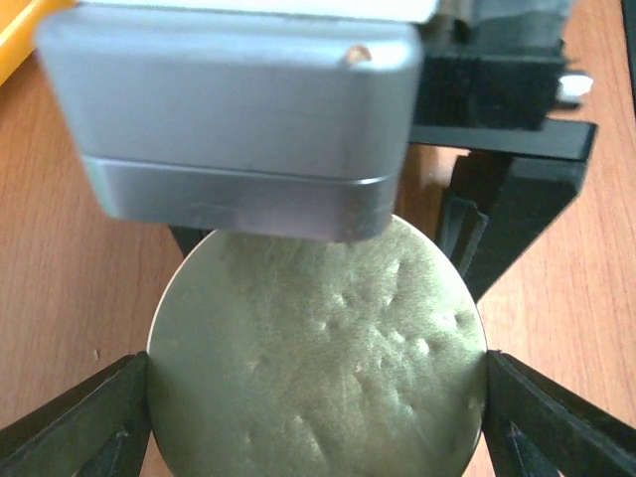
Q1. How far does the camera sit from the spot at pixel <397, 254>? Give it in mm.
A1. about 93 millimetres

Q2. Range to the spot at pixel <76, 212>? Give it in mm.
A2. about 168 millimetres

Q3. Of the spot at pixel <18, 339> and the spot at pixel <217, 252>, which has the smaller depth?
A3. the spot at pixel <217, 252>

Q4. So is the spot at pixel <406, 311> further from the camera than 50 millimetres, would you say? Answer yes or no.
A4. yes

